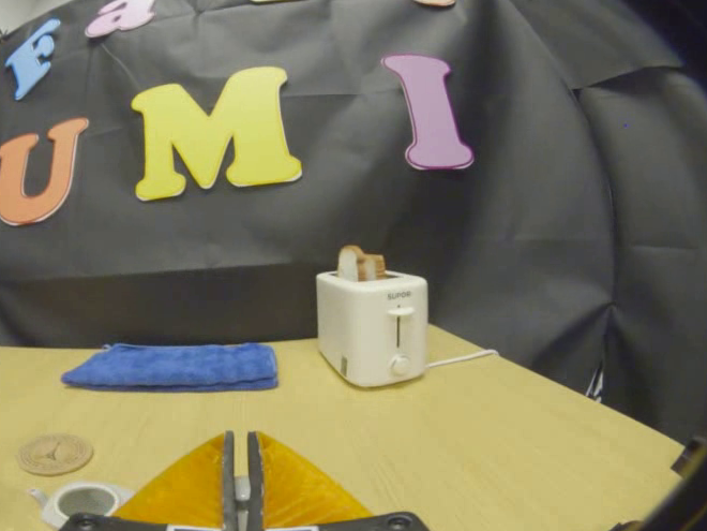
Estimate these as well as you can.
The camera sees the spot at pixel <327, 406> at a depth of 432 mm.
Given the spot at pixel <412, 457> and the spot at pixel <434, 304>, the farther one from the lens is the spot at pixel <434, 304>.
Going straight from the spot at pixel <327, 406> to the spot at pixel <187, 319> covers 404 mm.
